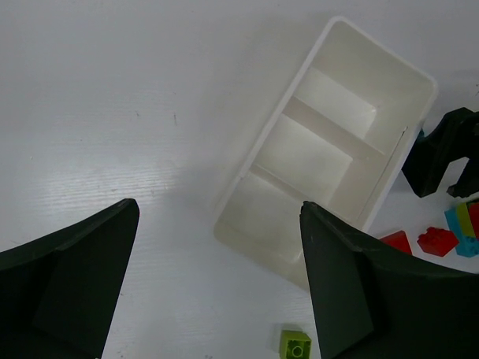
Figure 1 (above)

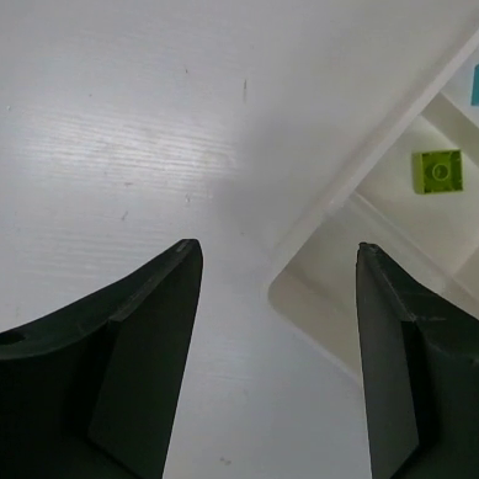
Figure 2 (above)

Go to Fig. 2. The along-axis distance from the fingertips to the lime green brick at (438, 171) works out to 166 millimetres.
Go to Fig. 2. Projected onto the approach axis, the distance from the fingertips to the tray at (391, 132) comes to 131 millimetres.
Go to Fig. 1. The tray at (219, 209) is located 230 millimetres from the end effector's fingertips.
